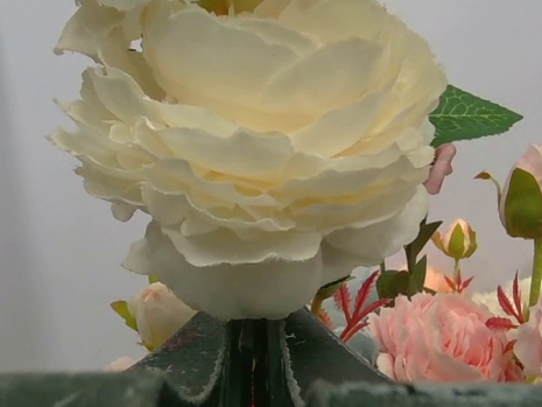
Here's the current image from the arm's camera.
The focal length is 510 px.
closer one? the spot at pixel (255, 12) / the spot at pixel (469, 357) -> the spot at pixel (255, 12)
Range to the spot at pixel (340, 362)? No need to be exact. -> 8 cm
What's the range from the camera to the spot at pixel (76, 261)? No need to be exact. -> 58 cm
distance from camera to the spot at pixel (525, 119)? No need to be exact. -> 43 cm
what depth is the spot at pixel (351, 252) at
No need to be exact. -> 9 cm
